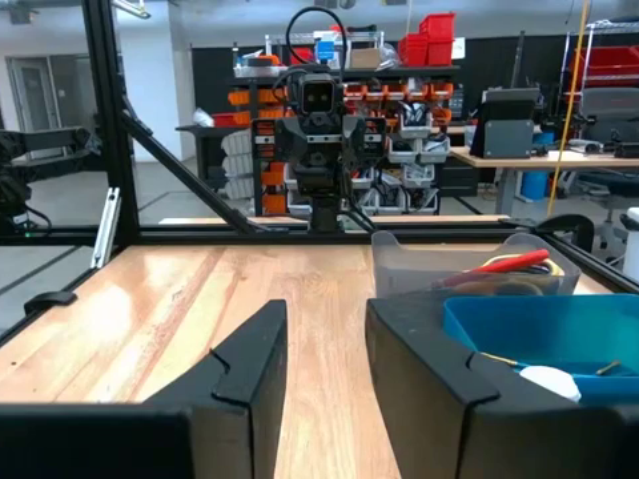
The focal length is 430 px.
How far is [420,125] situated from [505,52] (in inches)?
114.67

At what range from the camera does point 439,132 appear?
2315 millimetres

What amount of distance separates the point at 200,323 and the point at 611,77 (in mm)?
4682

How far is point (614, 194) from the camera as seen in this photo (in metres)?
2.933

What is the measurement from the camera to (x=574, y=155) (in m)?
2.320

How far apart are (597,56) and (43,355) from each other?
198.22 inches

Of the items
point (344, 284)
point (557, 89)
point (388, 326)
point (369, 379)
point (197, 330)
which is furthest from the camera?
point (557, 89)

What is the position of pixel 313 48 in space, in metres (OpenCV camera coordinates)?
(-0.038, -1.023, 2.315)

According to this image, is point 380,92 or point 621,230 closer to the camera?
point 380,92

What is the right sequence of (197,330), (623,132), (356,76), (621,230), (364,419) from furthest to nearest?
1. (621,230)
2. (623,132)
3. (356,76)
4. (197,330)
5. (364,419)

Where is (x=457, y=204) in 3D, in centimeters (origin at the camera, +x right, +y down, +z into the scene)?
(119.6, -30.8, 390.0)

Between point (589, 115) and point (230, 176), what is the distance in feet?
7.352

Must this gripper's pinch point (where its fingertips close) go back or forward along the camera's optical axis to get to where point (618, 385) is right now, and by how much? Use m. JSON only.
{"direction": "forward", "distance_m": 0.190}

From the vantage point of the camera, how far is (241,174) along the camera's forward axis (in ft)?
9.293

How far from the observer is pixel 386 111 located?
224.9 cm

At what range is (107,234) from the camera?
0.689 metres

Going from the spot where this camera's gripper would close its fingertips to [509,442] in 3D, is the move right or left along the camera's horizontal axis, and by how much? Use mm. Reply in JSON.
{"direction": "right", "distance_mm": 21}

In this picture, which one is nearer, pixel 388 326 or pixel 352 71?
pixel 388 326

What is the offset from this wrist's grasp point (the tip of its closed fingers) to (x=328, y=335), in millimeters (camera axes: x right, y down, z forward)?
(7, 86, 363)

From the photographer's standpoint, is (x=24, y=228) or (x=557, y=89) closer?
(x=24, y=228)

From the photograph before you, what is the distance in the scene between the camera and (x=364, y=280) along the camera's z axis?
61.8 centimetres

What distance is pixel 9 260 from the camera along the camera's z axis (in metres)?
3.068

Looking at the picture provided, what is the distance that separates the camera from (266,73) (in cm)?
252.4

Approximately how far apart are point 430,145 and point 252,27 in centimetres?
332.9

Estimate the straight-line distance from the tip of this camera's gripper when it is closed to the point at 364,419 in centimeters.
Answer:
27.1

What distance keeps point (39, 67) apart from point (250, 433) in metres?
5.751

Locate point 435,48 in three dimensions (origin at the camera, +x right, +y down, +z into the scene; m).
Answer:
(0.566, -0.939, 2.173)
